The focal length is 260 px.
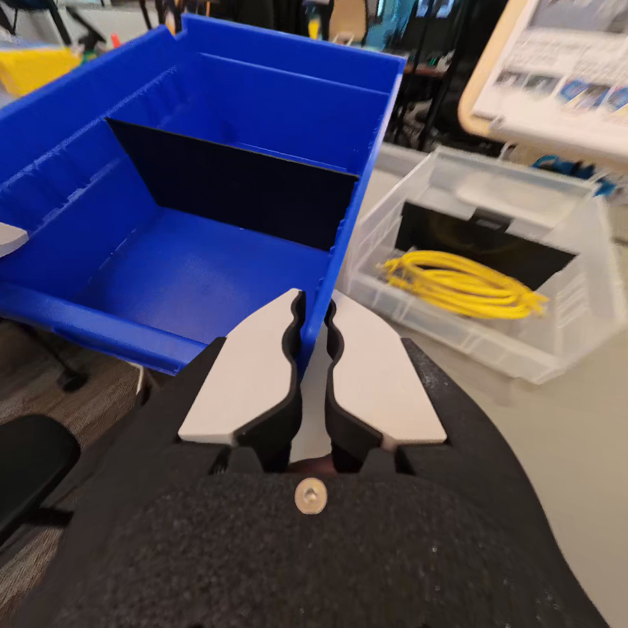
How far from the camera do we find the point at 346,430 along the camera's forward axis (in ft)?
0.23

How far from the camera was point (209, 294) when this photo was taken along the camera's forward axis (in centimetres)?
21.5

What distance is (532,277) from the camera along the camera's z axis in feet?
1.05

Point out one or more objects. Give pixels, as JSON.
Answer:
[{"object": "clear bin", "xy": [472, 339]}]

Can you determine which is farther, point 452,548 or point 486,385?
point 486,385

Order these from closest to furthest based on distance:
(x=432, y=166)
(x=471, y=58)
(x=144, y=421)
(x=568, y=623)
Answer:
(x=568, y=623) < (x=144, y=421) < (x=432, y=166) < (x=471, y=58)

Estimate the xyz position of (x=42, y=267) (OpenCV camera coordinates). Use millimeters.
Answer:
(-190, -32, 184)

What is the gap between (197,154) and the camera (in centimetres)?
19.6

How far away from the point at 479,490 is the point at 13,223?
0.862ft

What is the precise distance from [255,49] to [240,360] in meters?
0.30

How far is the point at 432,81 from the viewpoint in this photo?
2133mm

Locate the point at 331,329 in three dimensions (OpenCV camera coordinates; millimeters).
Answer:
(7, 6, 102)

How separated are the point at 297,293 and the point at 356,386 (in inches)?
2.17

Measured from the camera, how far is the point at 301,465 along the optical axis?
0.19m

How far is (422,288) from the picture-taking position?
0.896 feet

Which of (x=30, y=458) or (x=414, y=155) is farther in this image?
(x=414, y=155)

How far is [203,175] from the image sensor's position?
21.1 cm

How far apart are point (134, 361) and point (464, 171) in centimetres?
48.3
